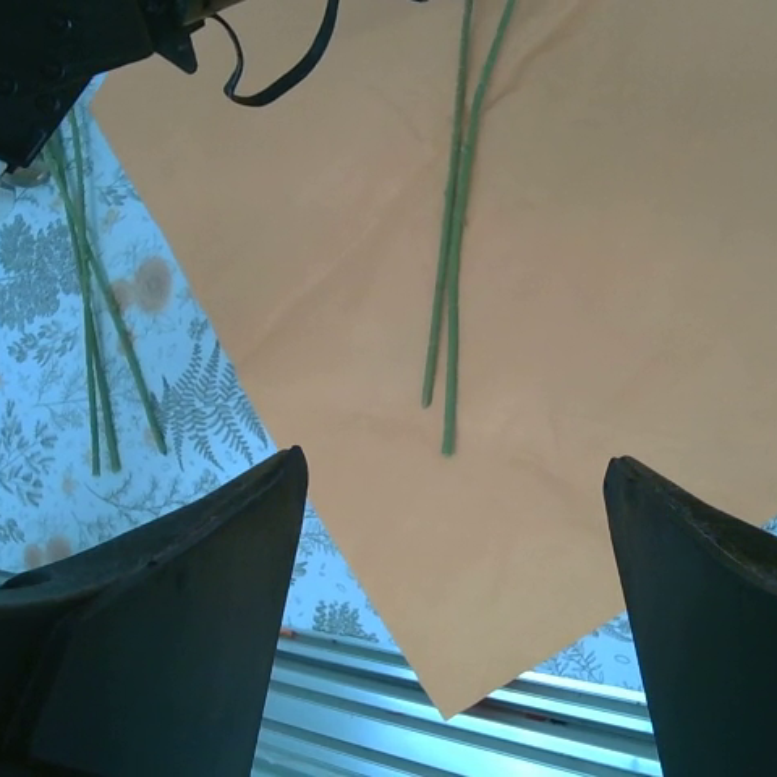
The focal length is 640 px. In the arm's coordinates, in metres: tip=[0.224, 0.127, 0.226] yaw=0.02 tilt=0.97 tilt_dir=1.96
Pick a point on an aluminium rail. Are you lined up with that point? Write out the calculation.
Aluminium rail: at (426, 713)
Where the gripper would land if lowered straight down: (642, 426)
Gap right in the image ~ -0.135 m
Gap up in the image ~ -0.187 m
Image right, in the arm's axes = (cos(yaw), sin(yaw)) = (cos(0.02), sin(0.02)) = (1.000, 0.020)
Image up, in the arm's axes = (-sin(yaw), cos(yaw)) = (-0.020, 1.000)
Move = gap right * image right + gap up * image up = -0.135 * (1.000, 0.020) + (-0.187) * (-0.020, 1.000) = (-0.131, -0.190) m
Target = tip + move = (0.224, 0.127) + (-0.131, -0.190) = (0.093, -0.063) m
Distance to move = sqrt((-0.131)**2 + (-0.190)**2) = 0.231 m
Lined up (within 0.02 m)? 0.231 >= 0.02, so no
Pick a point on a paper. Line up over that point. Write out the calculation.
Paper: at (667, 243)
Where the gripper would land if lowered straight down: (642, 426)
Gap right in the image ~ 0.013 m
Gap up in the image ~ 0.096 m
Image right, in the arm's axes = (cos(yaw), sin(yaw)) = (cos(0.02), sin(0.02)) = (1.000, 0.020)
Image up, in the arm's axes = (-sin(yaw), cos(yaw)) = (-0.020, 1.000)
Move = gap right * image right + gap up * image up = 0.013 * (1.000, 0.020) + 0.096 * (-0.020, 1.000) = (0.011, 0.096) m
Target = tip + move = (0.224, 0.127) + (0.011, 0.096) = (0.235, 0.223) m
Distance to move = sqrt(0.011**2 + 0.096**2) = 0.097 m
Lined up before the move (within 0.02 m)? 0.097 >= 0.02, so no
